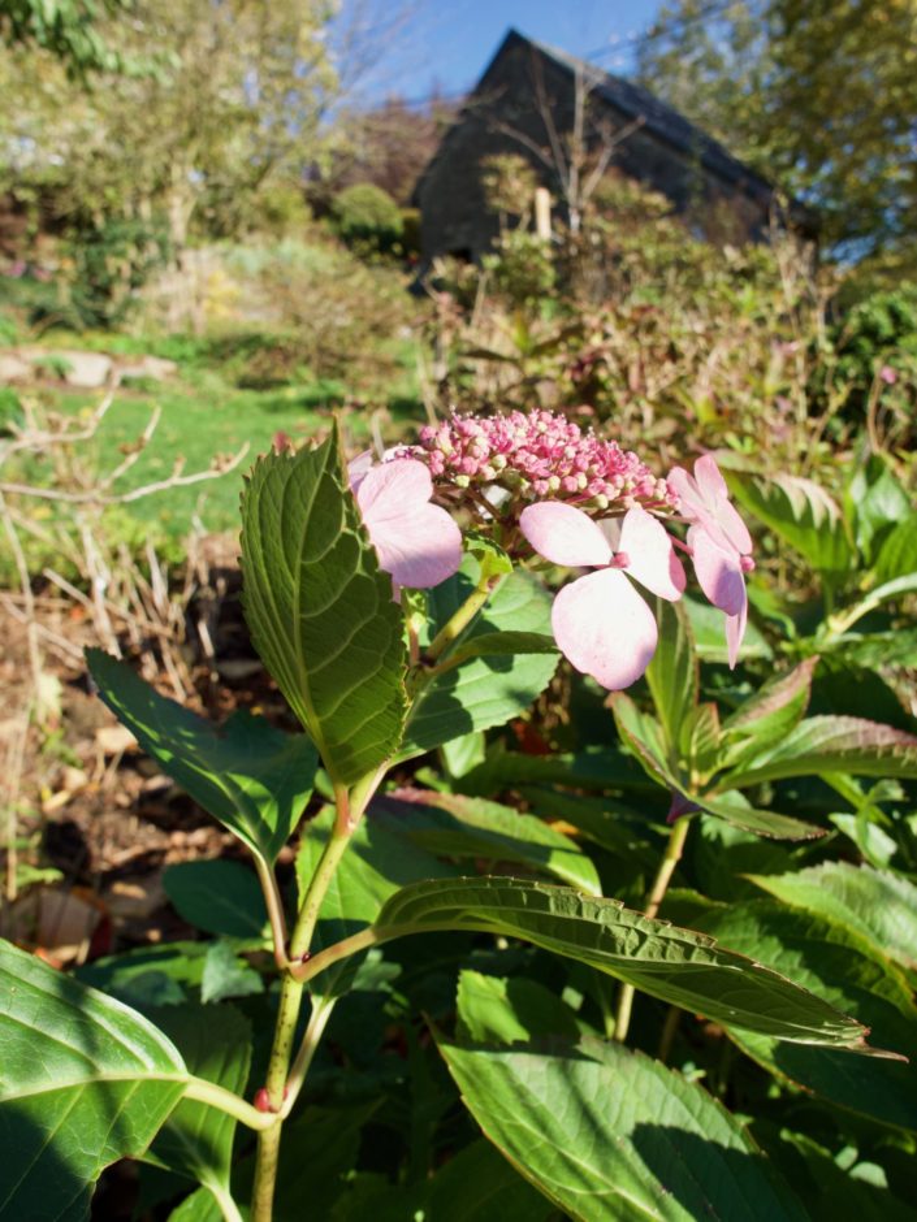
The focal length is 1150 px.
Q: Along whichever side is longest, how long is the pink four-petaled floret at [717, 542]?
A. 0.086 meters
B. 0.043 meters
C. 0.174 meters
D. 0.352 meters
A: B
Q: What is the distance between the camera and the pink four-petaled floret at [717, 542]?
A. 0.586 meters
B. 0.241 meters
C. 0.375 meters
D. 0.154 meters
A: B
